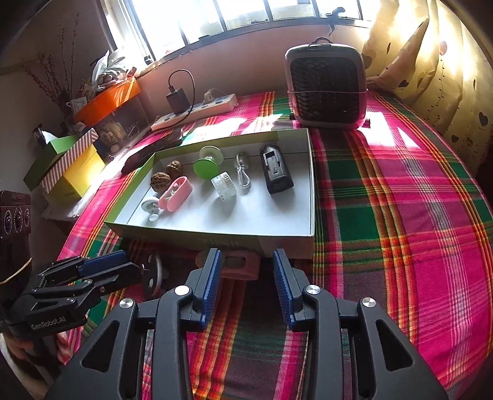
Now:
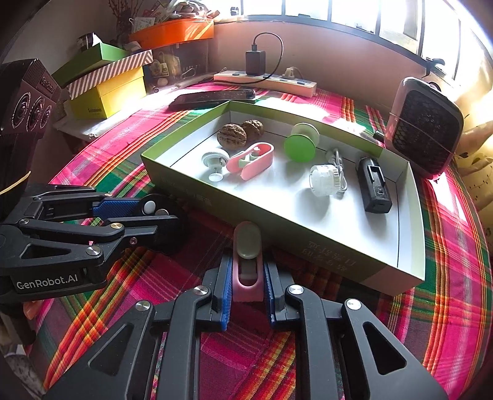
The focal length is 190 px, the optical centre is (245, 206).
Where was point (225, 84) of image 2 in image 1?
[161, 131]
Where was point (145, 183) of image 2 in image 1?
[116, 239]
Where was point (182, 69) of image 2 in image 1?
[126, 130]
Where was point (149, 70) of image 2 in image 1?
[100, 142]
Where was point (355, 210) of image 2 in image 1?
[261, 197]
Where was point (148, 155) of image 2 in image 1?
[108, 220]
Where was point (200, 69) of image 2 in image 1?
[142, 123]
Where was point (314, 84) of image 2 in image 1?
[232, 96]
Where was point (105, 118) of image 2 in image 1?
[80, 197]
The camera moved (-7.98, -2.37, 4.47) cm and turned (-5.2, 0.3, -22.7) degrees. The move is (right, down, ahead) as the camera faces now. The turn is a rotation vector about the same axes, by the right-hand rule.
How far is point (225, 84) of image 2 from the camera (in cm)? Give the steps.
Match in image 1: (161, 131)
Lens distortion: too large to triangulate
Depth by eye ≈ 41.0 cm
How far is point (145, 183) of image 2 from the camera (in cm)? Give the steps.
Match in image 1: (116, 239)
Lens distortion: too large to triangulate
Depth by eye ≈ 18.0 cm
